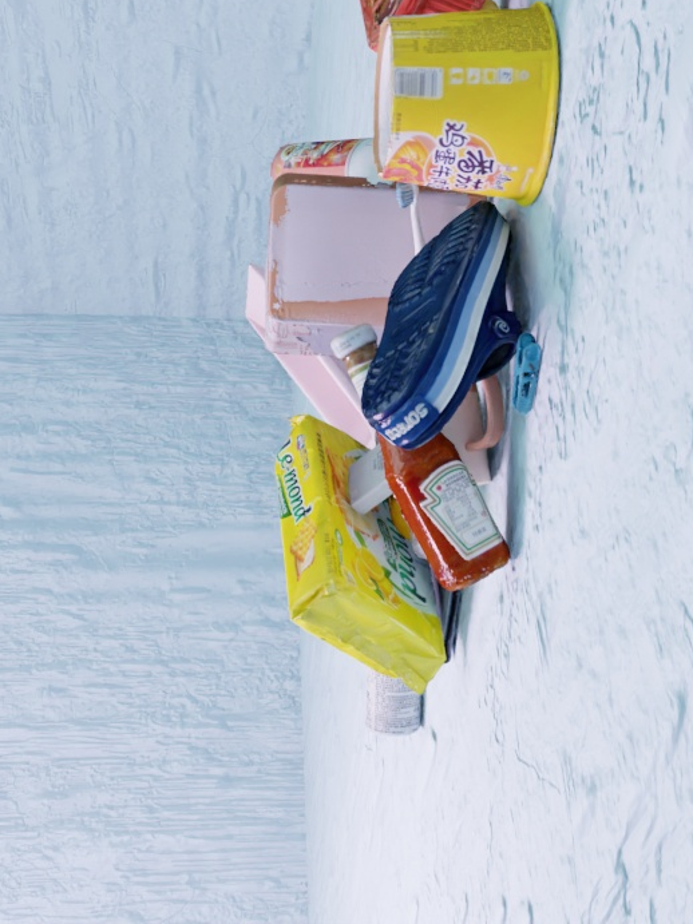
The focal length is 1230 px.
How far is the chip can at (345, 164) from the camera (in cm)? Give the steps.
Edge pixels: (273, 180), (404, 180)
Real size across the line of sight ≈ 13.2 cm
Apparent size = 404 − 273 = 131 px
Depth = focal length × real size ÷ apparent size = 1230 × 13.2 ÷ 131 = 123.9 cm
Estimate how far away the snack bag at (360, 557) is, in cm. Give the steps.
Edge pixels: (294, 417), (420, 694)
Real size across the line of sight ≈ 27.4 cm
Apparent size = √((420 − 294)² + (694 − 417)²) = 304 px
Depth = focal length × real size ÷ apparent size = 1230 × 27.4 ÷ 304 = 110.9 cm
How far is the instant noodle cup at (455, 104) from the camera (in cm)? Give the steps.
Edge pixels: (475, 10), (475, 195)
Real size across the line of sight ≈ 12.9 cm
Apparent size = 195 − 10 = 185 px
Depth = focal length × real size ÷ apparent size = 1230 × 12.9 ÷ 185 = 85.8 cm
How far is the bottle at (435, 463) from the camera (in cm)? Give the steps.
Edge pixels: (335, 338), (499, 568)
Real size across the line of sight ≈ 20.8 cm
Apparent size = √((499 − 335)² + (568 − 338)²) = 282 px
Depth = focal length × real size ÷ apparent size = 1230 × 20.8 ÷ 282 = 90.7 cm
